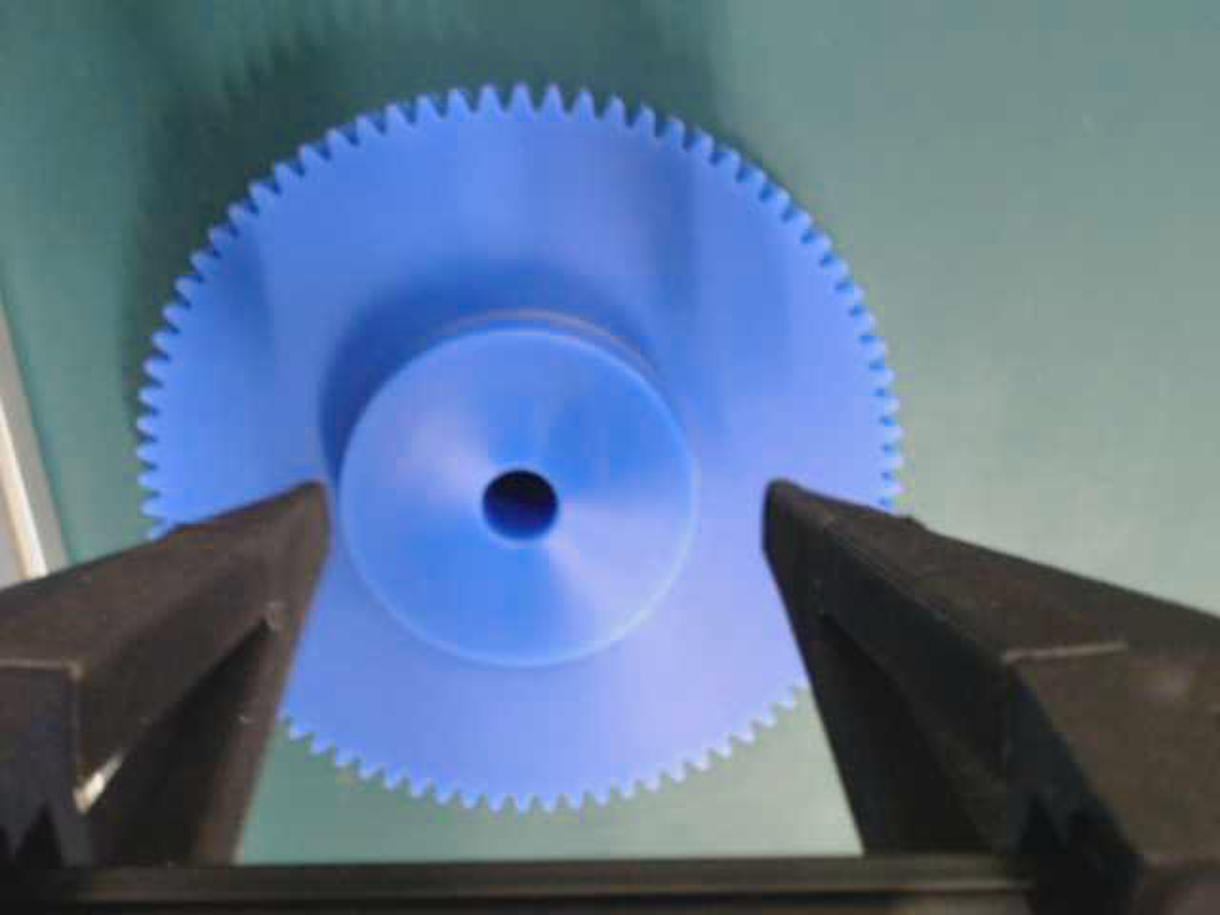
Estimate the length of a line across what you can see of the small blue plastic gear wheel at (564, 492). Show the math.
True size ≈ 12.5 cm
Edge pixels: (328, 134), (729, 741)
Size in the image = √((729 - 328)² + (741 - 134)²) = 727 px
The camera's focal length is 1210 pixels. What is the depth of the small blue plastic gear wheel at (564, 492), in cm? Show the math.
Distance = focal length × true size / size in the image = 1210 × 12.5 / 727 = 20.8 cm
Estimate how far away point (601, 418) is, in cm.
19.1
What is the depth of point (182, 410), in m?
0.20
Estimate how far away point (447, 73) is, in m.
0.20
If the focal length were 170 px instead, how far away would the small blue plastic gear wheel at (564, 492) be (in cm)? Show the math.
Distance = focal length × true size / size in the image = 170 × 12.5 / 727 = 2.9 cm
